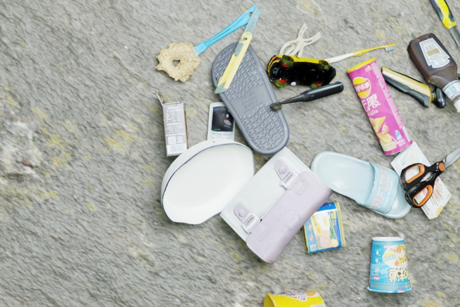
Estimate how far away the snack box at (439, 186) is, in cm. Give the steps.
Edge pixels: (400, 152), (441, 212)
Physical size parallel to the image plane ≈ 16.4 cm
Apparent size = √((441 - 400)² + (212 - 152)²) = 73 px
Focal length ≈ 540 px
Distance = focal length · physical size / apparent size = 540 · 16.4 / 73 = 121.3 cm
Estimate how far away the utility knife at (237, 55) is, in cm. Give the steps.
Edge pixels: (259, 10), (218, 93)
Physical size parallel to the image plane ≈ 19.5 cm
Apparent size = √((259 - 218)² + (93 - 10)²) = 93 px
Distance = focal length · physical size / apparent size = 540 · 19.5 / 93 = 113.2 cm
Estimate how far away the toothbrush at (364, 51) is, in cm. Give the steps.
Edge pixels: (326, 61), (395, 46)
Physical size parallel to the image plane ≈ 16.2 cm
Apparent size = √((395 - 326)² + (61 - 46)²) = 71 px
Distance = focal length · physical size / apparent size = 540 · 16.2 / 71 = 123.2 cm
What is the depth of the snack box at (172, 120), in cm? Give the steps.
Edge pixels: (158, 93), (168, 156)
Physical size parallel to the image plane ≈ 13.0 cm
Apparent size = √((168 - 158)² + (156 - 93)²) = 64 px
Distance = focal length · physical size / apparent size = 540 · 13.0 / 64 = 109.7 cm
